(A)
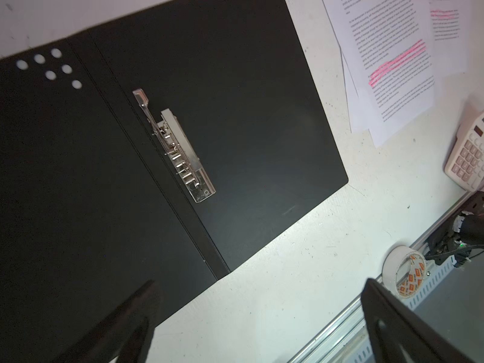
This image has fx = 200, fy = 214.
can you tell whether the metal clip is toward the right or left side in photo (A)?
Left
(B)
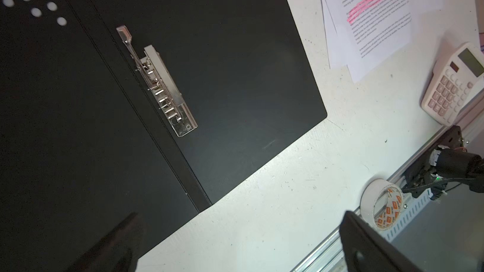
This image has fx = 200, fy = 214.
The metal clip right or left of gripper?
Left
